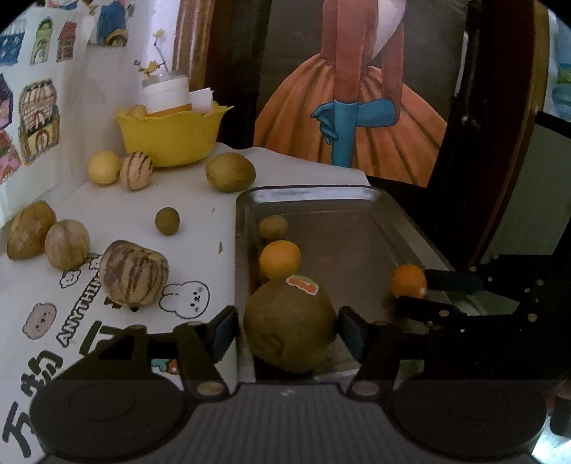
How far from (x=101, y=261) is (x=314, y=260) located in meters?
0.184

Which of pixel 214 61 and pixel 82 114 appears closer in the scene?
pixel 82 114

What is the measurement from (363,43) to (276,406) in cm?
82.3

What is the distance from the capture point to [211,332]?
10.3cm

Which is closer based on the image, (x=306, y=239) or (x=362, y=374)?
(x=362, y=374)

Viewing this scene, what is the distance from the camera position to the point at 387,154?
0.757 metres

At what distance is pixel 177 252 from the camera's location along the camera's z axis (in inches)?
9.30

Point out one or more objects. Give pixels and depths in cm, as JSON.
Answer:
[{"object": "yellow bowl", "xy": [171, 132], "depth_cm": 34.4}, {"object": "striped fruit", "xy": [134, 278], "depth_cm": 15.1}, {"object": "big brown-green fruit", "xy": [289, 325], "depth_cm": 12.3}, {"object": "metal tray", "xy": [357, 195], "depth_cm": 36.1}, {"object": "small brown fruit", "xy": [273, 227], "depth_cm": 26.0}]

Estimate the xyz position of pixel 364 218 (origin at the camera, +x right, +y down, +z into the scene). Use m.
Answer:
(0.098, -0.037, 0.324)

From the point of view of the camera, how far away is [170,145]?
0.360 metres

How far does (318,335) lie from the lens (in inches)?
4.95

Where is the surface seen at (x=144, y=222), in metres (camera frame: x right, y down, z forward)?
(-0.163, -0.029, 0.270)

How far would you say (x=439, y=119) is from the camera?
0.676 m

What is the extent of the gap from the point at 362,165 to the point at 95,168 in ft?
2.356

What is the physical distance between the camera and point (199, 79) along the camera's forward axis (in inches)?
17.65

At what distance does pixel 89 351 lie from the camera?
5.25 inches

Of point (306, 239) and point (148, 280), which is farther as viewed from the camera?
point (306, 239)

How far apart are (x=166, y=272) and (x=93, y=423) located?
151 mm
